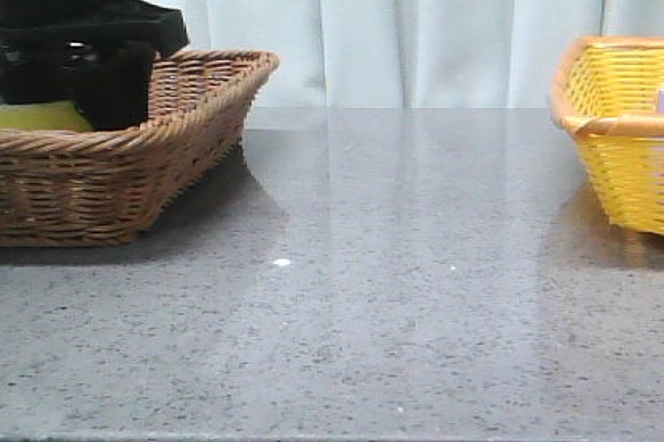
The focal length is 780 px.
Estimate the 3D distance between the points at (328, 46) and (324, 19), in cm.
2.6
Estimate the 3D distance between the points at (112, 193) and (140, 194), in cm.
1.5
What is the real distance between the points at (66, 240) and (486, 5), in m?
0.560
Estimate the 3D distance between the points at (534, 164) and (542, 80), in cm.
8.7
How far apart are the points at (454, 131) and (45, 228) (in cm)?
52.9
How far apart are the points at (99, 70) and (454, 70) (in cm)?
47.8
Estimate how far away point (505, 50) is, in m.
0.828
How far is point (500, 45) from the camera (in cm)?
83.0
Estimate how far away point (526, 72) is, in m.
0.818
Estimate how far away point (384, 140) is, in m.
0.847
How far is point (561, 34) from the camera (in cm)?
79.9
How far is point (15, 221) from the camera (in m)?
0.399
